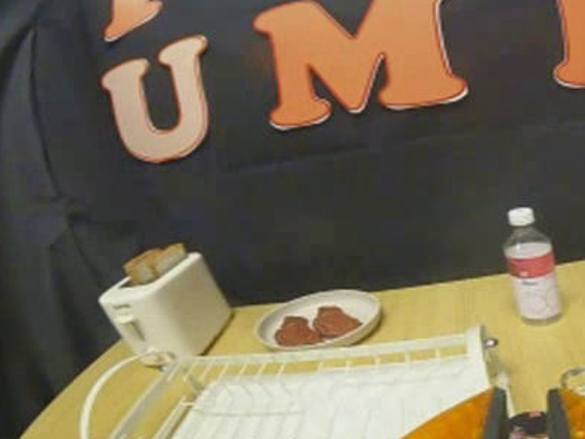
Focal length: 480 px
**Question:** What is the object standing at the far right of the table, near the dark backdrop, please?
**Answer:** It is a clear bottle with a white cap and a red-and-white label.

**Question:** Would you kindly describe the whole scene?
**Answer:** A light wooden table stands in front of a dark cloth backdrop decorated with large orange and pale letters. On the table are a white toaster holding bread, a plate with two reddish-brown items, a bottle with a label and a white wire rack. Part of an orange object and a dark gripper can be seen at the bottom right.

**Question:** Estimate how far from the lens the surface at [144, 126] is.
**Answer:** roughly 97.3 centimetres

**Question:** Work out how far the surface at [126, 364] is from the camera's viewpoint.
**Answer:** roughly 78.6 centimetres

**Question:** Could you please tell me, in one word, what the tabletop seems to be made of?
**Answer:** Wood

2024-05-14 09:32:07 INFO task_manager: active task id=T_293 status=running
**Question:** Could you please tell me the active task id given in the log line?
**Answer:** The id is T_293.

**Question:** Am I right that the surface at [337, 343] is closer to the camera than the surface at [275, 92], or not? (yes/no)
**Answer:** yes

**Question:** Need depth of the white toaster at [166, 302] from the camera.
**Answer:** roughly 71.5 centimetres

